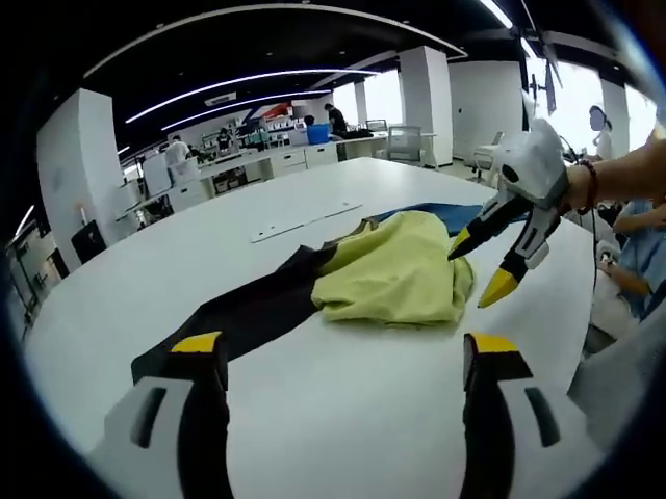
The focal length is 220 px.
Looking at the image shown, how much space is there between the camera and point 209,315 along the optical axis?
27.3 centimetres

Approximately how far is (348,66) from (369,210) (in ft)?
20.489

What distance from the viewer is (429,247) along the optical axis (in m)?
0.324

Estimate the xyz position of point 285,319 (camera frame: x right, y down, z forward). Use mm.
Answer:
(-74, 96, 265)

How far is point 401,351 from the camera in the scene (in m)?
0.212

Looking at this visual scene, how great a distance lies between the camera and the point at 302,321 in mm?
264

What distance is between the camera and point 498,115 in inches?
120.83

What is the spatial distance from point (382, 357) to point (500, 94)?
5.196m

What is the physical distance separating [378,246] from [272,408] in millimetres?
297

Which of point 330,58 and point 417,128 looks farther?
point 330,58

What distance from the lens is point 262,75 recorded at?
3734 millimetres

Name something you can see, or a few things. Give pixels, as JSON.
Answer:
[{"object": "garment", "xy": [394, 272]}]

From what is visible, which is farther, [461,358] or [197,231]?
[197,231]

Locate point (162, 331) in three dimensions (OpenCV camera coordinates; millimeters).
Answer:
(-293, 140, 246)

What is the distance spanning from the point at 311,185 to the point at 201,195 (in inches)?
67.28

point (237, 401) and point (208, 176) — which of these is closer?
point (237, 401)

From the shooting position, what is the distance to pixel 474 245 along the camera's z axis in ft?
0.824

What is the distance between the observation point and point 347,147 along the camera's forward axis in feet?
9.498
